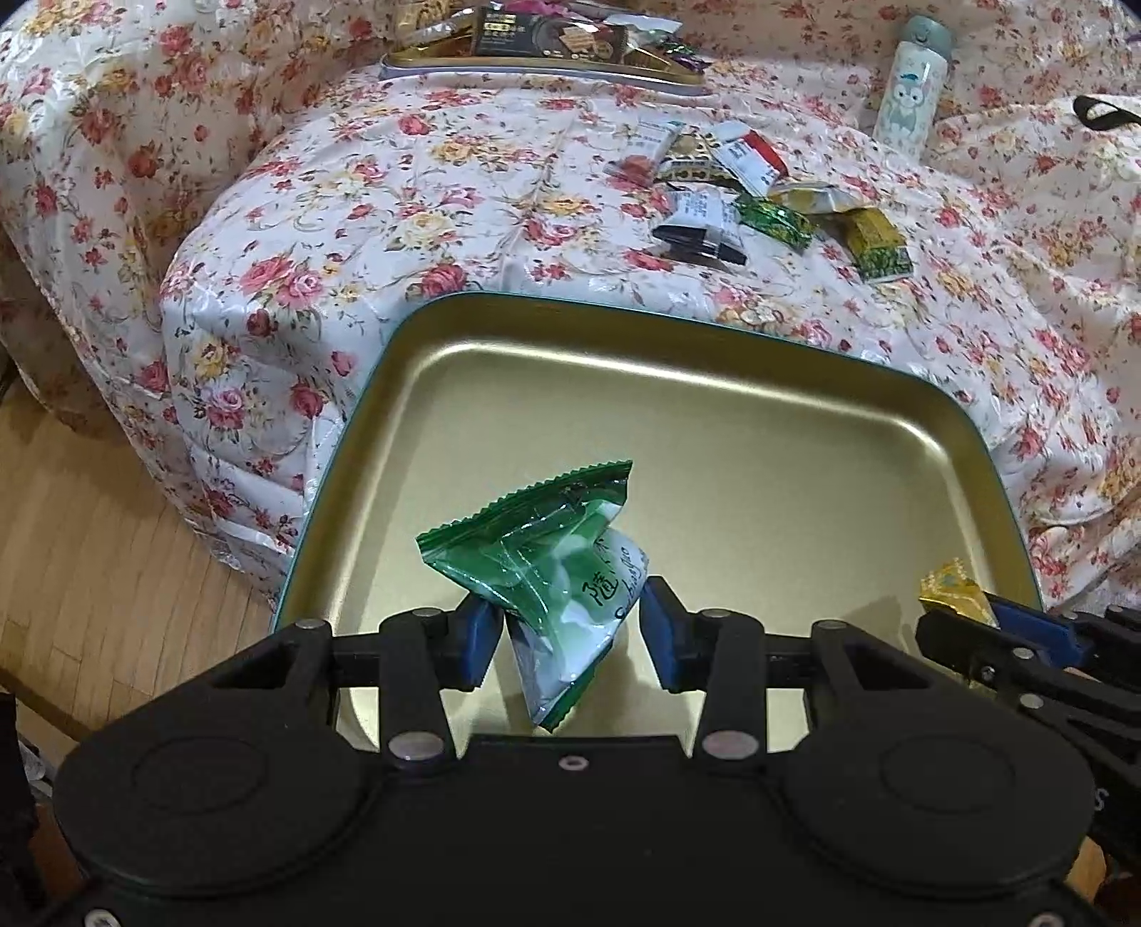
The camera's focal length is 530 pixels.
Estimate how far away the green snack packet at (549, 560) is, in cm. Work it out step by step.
Real size ≈ 4.9 cm
Edges: (517, 490), (597, 664)
Apparent size = √((597 - 517)² + (664 - 490)²) = 192 px
Distance from the camera = focal length · real size / apparent size = 530 · 4.9 / 192 = 13.5 cm
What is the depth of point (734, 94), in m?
0.41
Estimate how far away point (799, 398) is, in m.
0.27
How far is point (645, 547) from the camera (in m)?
0.22
